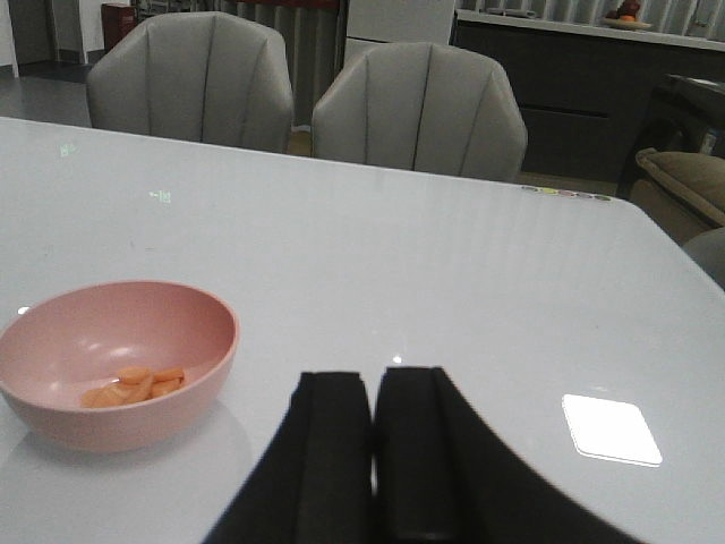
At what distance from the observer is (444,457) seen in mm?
91

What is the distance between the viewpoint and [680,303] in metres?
0.58

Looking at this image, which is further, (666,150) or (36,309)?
(666,150)

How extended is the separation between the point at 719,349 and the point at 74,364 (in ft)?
1.73

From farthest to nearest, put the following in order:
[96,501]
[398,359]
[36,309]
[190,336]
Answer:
[398,359] > [190,336] > [36,309] > [96,501]

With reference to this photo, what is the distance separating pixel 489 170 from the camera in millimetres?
1241

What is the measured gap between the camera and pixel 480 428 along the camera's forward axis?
0.10 m

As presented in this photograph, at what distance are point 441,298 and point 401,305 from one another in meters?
0.04

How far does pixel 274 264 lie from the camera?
560 mm

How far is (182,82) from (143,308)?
1.12 meters

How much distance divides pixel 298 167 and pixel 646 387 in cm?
57.9

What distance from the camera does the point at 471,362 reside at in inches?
17.56

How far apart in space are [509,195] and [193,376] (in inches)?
23.74

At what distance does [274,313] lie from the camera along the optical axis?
1.567ft

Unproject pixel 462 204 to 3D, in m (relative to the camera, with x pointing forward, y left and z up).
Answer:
(0.785, -0.146, 0.076)

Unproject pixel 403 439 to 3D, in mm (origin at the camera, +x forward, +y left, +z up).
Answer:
(96, -8, -31)

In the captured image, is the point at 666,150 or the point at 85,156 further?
the point at 666,150

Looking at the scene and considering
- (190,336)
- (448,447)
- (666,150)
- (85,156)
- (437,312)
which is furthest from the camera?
(666,150)

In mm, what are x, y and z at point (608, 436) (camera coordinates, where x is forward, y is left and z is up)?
(385, -171, -122)

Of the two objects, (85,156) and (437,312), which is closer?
(437,312)

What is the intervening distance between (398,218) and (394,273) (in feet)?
0.52

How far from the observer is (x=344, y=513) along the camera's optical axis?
0.262 ft

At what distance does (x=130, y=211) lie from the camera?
641 mm
